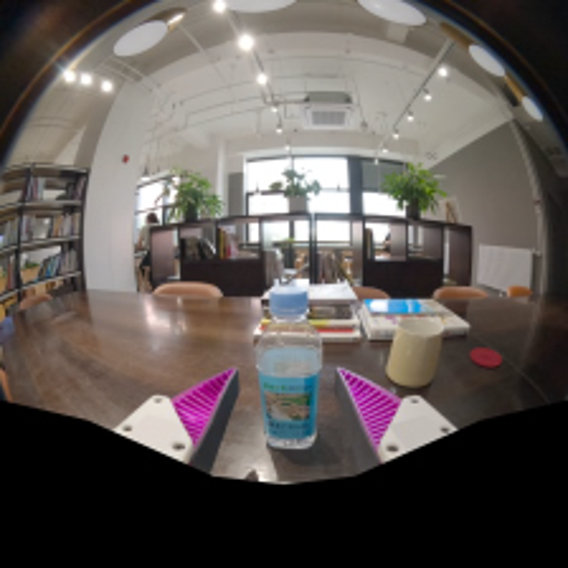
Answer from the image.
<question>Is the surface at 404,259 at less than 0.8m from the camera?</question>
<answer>nope</answer>
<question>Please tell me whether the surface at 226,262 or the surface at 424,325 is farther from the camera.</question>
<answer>surface at 226,262</answer>
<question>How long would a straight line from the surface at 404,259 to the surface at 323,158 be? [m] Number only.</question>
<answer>5.35</answer>
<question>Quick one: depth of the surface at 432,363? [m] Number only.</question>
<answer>0.26</answer>
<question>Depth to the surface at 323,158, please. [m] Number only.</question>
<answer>5.59</answer>
